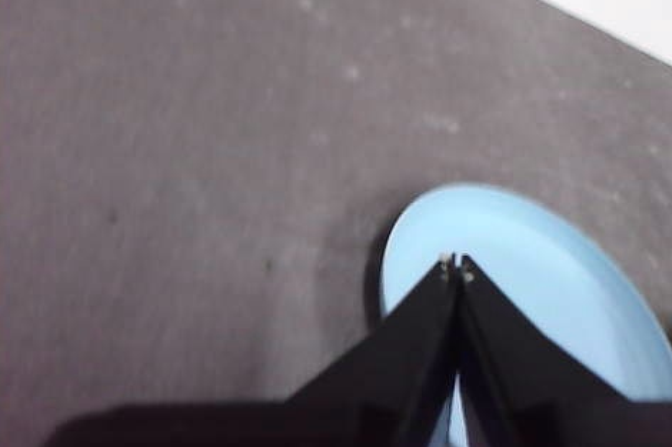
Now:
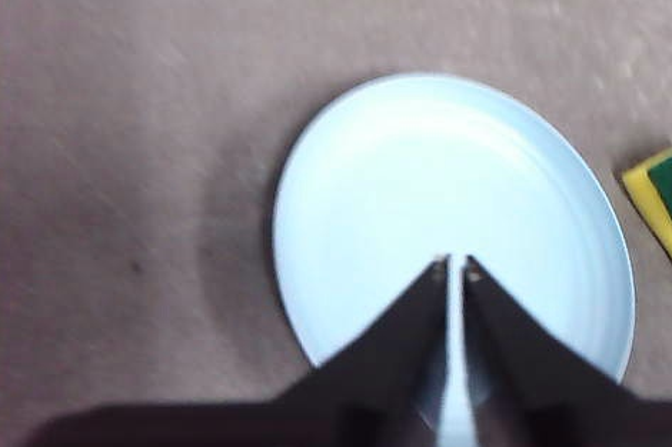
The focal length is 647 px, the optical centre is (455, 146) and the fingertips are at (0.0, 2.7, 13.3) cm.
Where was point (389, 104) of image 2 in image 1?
[472, 205]
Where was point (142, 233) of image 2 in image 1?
[277, 244]
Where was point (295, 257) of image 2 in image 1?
[392, 299]
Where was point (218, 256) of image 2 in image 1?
[330, 280]
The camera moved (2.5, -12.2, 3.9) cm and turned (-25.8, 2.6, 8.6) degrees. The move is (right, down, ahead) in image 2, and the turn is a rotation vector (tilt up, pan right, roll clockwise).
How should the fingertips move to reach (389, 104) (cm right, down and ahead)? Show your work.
Match in image 1: (472, 205)
Lens distortion: small
Corrected for the turn = (472, 205) rotated by (25.8, -2.6, -8.6) degrees = (428, -97)
Parallax in y = -97 - 104 = -201 px
Pixels from centre = -97 - 146 = -243 px
Depth = (focal length * move down - pixels from centre * move ahead) / parallax = (647 * (-12.2) - (-243) * 3.9) / (-201) = (-7893.4 - (-947.7)) / (-201) = -6945.7 / (-201) = 34.6 cm
Right of the camera = (x - centre x) * depth / focal length = (389 - 455) * 34.6 / 647 = -3.5 cm
Down from the camera = (y - centre y) * depth / focal length = (104 - 146) * 34.6 / 647 = -2.2 cm
From the fingertips = (right, down, depth) - fingertips = (-3.5, -2.2, 34.6) - (0.0, 2.7, 13.3) = (-3.5, -4.9, 21.3) cm
Between the fingers? no
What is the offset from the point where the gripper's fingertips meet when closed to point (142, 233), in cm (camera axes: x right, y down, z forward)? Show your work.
Match in image 1: (277, 244)
Lens distortion: small
Corrected for the turn = (277, 244) rotated by (25.8, -2.6, -8.6) degrees = (234, -24)
Parallax in y = -24 - 233 = -257 px
Pixels from centre = -24 - 146 = -170 px
Depth = (focal length * move down - pixels from centre * move ahead) / parallax = (647 * (-12.2) - (-170) * 3.9) / (-257) = (-7893.4 - (-663)) / (-257) = -7230.4 / (-257) = 28.1 cm
Right of the camera = (x - centre x) * depth / focal length = (142 - 455) * 28.1 / 647 = -13.6 cm
Down from the camera = (y - centre y) * depth / focal length = (233 - 146) * 28.1 / 647 = 3.8 cm
From the fingertips = (right, down, depth) - fingertips = (-13.6, 3.8, 28.1) - (0.0, 2.7, 13.3) = (-13.6, 1.1, 14.8) cm
Between the fingers? no
